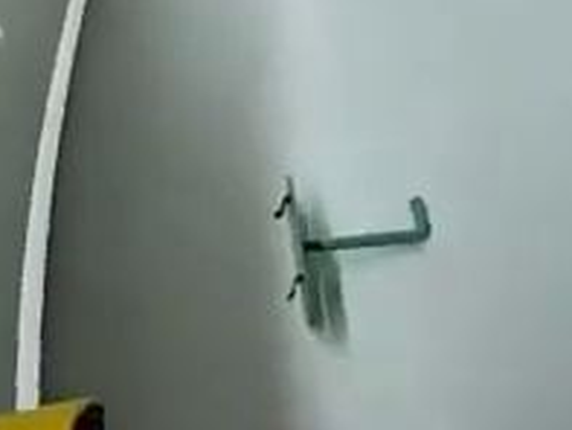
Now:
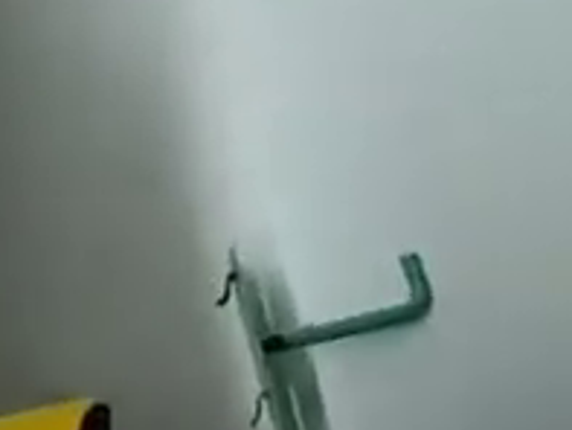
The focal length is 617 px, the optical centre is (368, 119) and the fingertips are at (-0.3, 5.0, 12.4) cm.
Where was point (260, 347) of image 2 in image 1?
[301, 247]
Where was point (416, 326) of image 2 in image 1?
[419, 248]
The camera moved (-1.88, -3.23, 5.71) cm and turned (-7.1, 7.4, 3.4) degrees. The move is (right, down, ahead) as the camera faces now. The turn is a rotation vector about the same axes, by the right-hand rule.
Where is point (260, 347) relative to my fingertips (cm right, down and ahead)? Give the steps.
Match in image 1: (301, 247)
Lens distortion: noticeable, but triangulation still works here
Without the rotation = (301, 247) rotated by (7.1, -7.4, -3.4) degrees = (226, 177)
Shift in y = 177 - 347 = -170 px
Pixels from centre = 177 - 119 = 58 px
Depth = (focal length * move down - pixels from centre * move ahead) / shift = (617 * (-3.23) - 58 * 5.71) / (-170) = (-1992.91 - 331.18) / (-170) = -2324.09 / (-170) = 13.7 cm
Right of the camera: about -2.5 cm
Down from the camera: about 5.4 cm
Offset = (right, down, depth) - fingertips = (-2.5, 5.4, 13.7) - (-0.3, 5.0, 12.4) = (-2.2, 0.4, 1.3) cm
If I closed now, would that point be between the fingertips? maybe
